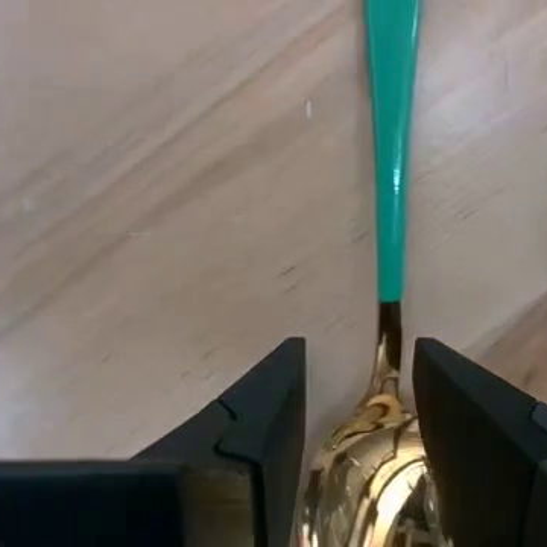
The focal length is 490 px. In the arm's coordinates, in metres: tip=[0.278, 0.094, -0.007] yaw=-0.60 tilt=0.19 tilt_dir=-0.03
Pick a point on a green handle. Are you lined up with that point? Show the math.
Green handle: pixel (400, 52)
Where the gripper would land: (362, 352)
Offset right in the image ~ 0.005 m
Offset up in the image ~ 0.065 m
Image right, in the arm's axes = (cos(yaw), sin(yaw)) = (cos(-0.60), sin(-0.60)) = (0.825, -0.565)
Image up, in the arm's axes = (-sin(yaw), cos(yaw)) = (0.565, 0.825)
Move = offset right * image right + offset up * image up = 0.005 * (0.825, -0.565) + 0.065 * (0.565, 0.825) = (0.041, 0.051) m
New position = tip + move = (0.278, 0.094) + (0.041, 0.051) = (0.319, 0.145) m
Length of the move = sqrt(0.041**2 + 0.051**2) = 0.065 m
Lined up (within 0.02 m)? 0.065 >= 0.02, so no
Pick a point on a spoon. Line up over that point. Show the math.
Spoon: pixel (369, 494)
Where the gripper would land: (362, 352)
Offset right in the image ~ -0.001 m
Offset up in the image ~ -0.026 m
Image right, in the arm's axes = (cos(yaw), sin(yaw)) = (cos(-0.60), sin(-0.60)) = (0.825, -0.565)
Image up, in the arm's axes = (-sin(yaw), cos(yaw)) = (0.565, 0.825)
Move = offset right * image right + offset up * image up = -0.001 * (0.825, -0.565) + (-0.026) * (0.565, 0.825) = (-0.016, -0.021) m
New position = tip + move = (0.278, 0.094) + (-0.016, -0.021) = (0.262, 0.073) m
Length of the move = sqrt((-0.016)**2 + (-0.021)**2) = 0.026 m
Lined up before moving (within 0.02 m)? 0.026 >= 0.02, so no
